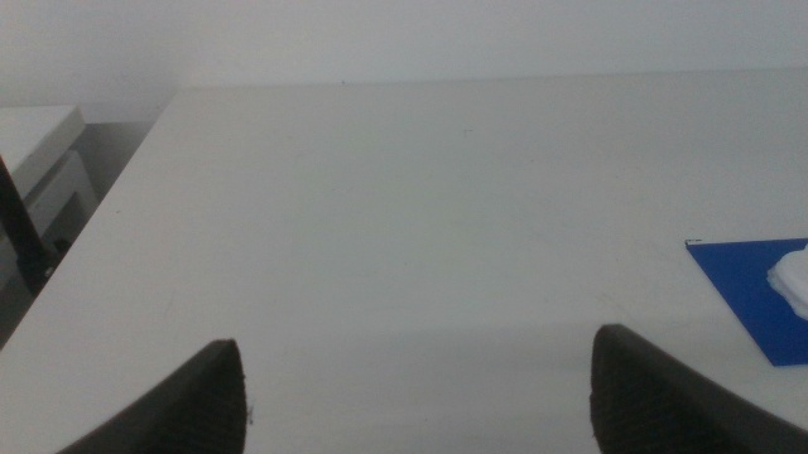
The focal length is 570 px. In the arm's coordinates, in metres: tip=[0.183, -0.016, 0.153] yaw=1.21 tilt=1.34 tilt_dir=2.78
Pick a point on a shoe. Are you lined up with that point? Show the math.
Shoe: at (794, 280)
Going straight down, the gripper lands: below the picture
Offset right in the picture: about 0.208 m
Offset up in the picture: about 0.157 m
Picture right, in the arm's axes = (cos(yaw), sin(yaw)) = (cos(1.21), sin(1.21)) = (0.353, 0.936)
Picture up, in the arm's axes = (-sin(yaw), cos(yaw)) = (-0.936, 0.353)
Move = offset right * picture right + offset up * picture up = 0.208 * (0.353, 0.936) + 0.157 * (-0.936, 0.353) = (-0.074, 0.250) m
New position = tip + move = (0.183, -0.016) + (-0.074, 0.250) = (0.109, 0.234) m
Length of the move = sqrt((-0.074)^2 + 0.250^2) = 0.261 m
Lined up (within 0.02 m)? 0.261 >= 0.02, so no
